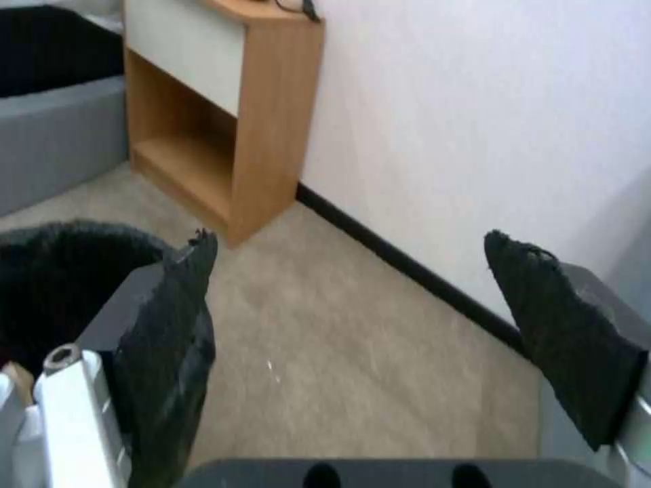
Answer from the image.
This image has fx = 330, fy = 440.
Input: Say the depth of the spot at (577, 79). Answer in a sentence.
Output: Its depth is about 689 mm.
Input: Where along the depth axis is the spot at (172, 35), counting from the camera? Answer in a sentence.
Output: I'd say 745 mm.
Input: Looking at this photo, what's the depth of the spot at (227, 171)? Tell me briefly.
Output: Looks like 1000 mm.
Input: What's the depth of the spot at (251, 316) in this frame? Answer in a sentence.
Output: It's roughly 760 mm from the lens.
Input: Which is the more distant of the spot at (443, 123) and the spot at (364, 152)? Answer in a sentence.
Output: The spot at (364, 152) is further.
